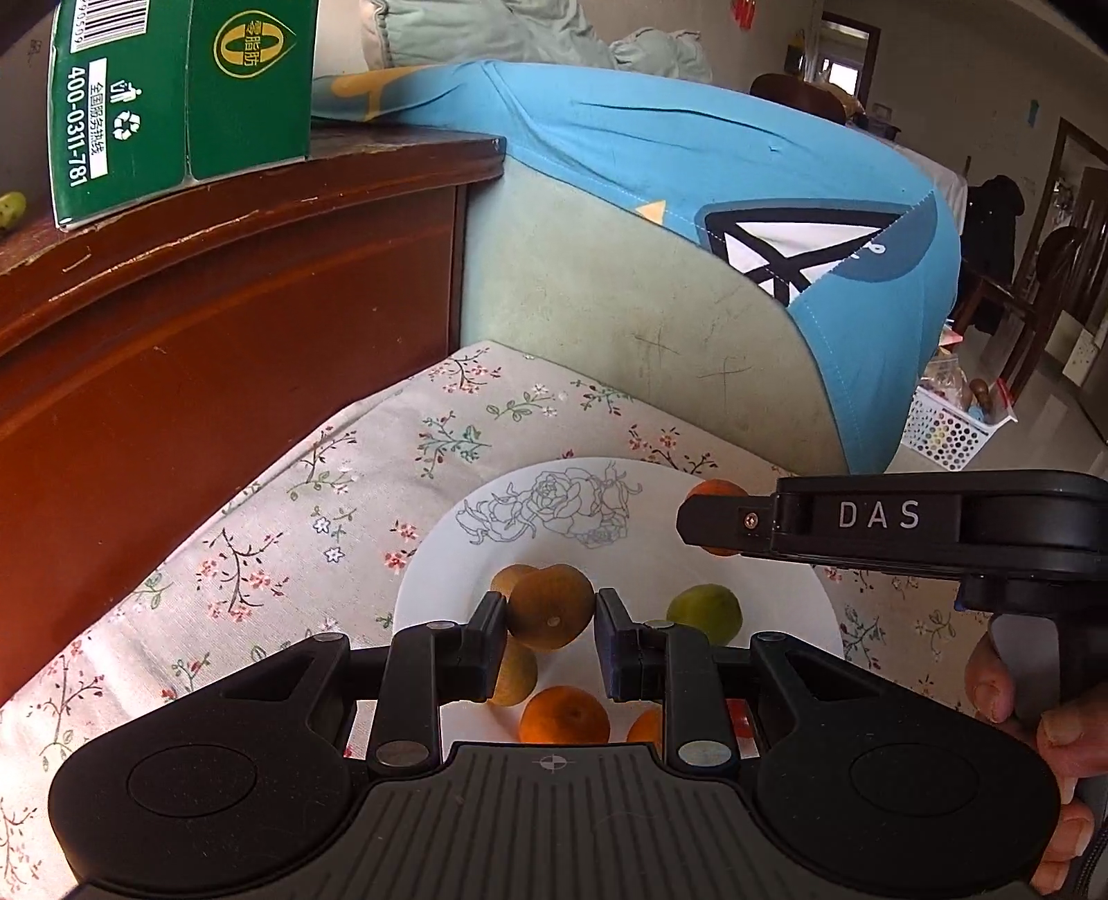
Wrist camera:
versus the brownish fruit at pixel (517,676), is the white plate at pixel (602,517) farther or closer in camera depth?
farther

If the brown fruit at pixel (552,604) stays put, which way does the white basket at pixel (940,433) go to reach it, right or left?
left

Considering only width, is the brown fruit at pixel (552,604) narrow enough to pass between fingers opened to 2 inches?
yes

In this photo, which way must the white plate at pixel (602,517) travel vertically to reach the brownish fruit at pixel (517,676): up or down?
down

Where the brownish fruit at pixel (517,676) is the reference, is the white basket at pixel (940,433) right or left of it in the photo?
right

